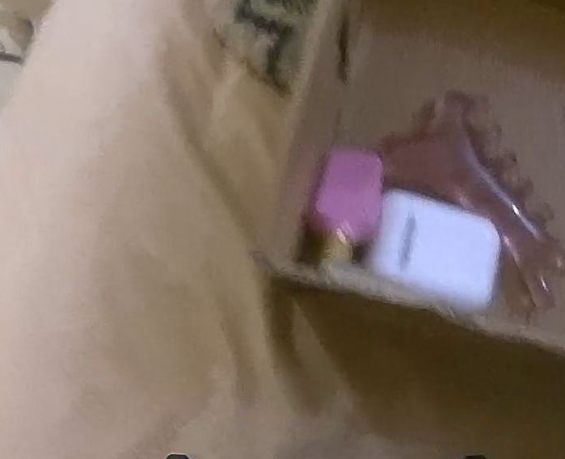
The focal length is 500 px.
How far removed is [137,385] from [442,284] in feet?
0.40

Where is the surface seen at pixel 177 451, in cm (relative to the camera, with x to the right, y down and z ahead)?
(-4.0, 8.0, 16.8)

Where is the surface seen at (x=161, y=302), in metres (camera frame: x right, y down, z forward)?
(-0.048, 0.028, 0.193)

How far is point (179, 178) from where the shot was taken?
0.22m

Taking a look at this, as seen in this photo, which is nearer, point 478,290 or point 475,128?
point 478,290

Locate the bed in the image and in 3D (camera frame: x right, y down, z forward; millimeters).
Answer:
(138, 284), at (-59, 21, 196)

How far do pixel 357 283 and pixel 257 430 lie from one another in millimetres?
90

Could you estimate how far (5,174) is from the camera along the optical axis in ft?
0.76

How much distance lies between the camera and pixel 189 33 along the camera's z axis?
0.848 feet

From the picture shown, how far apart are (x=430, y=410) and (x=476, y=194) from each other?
0.301ft

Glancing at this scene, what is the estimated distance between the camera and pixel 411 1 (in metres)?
0.23

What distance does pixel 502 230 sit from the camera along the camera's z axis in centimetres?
19.7

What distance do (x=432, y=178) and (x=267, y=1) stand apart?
0.12 m

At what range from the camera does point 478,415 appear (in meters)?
0.17

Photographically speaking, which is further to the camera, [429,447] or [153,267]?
[153,267]

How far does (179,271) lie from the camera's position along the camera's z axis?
0.649 feet

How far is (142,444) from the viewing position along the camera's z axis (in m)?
0.17

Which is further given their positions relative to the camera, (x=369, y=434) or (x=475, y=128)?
(x=475, y=128)
